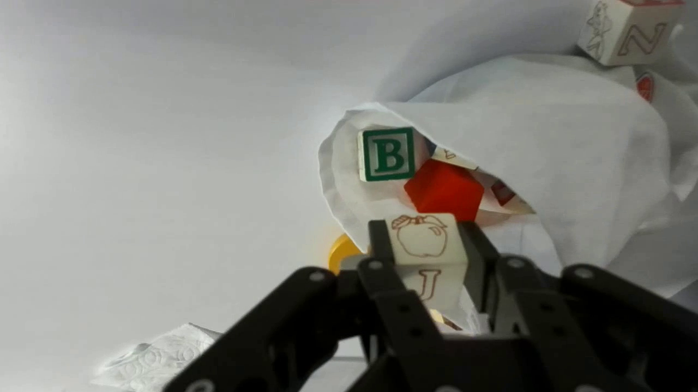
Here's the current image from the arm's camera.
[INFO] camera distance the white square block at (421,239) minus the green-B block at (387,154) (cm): -7
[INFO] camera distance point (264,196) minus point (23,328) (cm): -8
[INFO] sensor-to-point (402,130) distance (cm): 22
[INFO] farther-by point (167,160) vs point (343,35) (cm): 4
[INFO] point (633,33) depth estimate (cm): 20
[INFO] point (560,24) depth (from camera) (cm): 22
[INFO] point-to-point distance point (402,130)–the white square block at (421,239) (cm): 9
